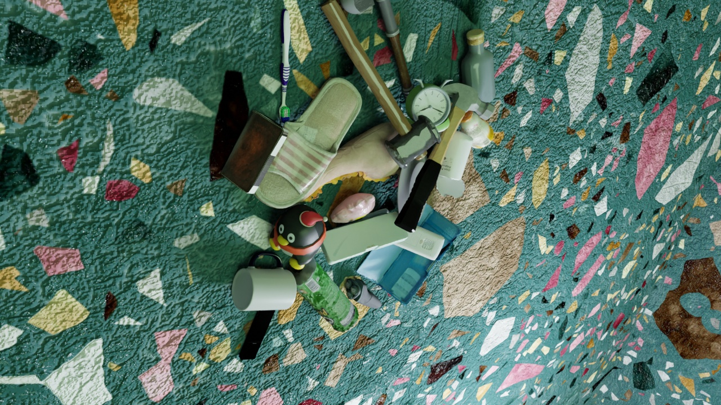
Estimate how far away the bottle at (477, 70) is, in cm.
109.1
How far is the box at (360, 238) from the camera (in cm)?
108.9
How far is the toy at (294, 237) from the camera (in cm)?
95.8
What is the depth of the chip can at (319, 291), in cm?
110.4
